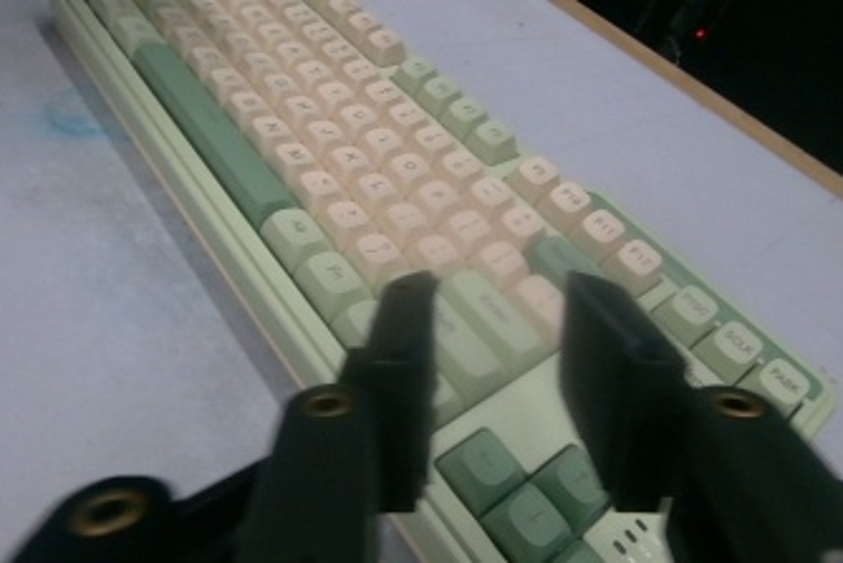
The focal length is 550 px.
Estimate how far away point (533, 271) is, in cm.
20.2
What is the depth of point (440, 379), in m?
0.16
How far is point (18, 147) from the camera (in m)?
0.22
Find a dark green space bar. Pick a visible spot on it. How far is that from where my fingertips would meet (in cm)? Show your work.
Where the fingertips would meet: at (499, 334), depth ≈ 11.2 cm
Dark green space bar: at (253, 185), depth ≈ 19.5 cm
Ahead = object depth − fingertip depth = 19.5 − 11.2 = 8.3 cm
Right of the fingertips ≈ -8.1 cm
Down from the fingertips ≈ -4.8 cm
Distance = √(ahead² + right² + down²) = √(8.3² + (-8.1)² + (-4.8)²) = 12.6 cm
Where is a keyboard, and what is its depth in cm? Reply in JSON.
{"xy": [347, 175], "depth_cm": 21.1}
